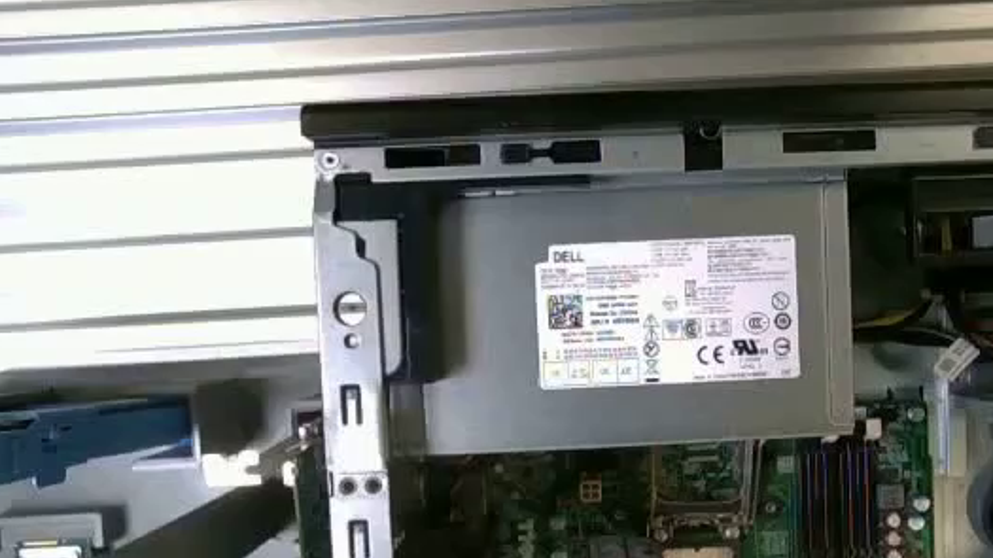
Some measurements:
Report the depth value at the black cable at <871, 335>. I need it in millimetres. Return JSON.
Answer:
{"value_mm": 368}
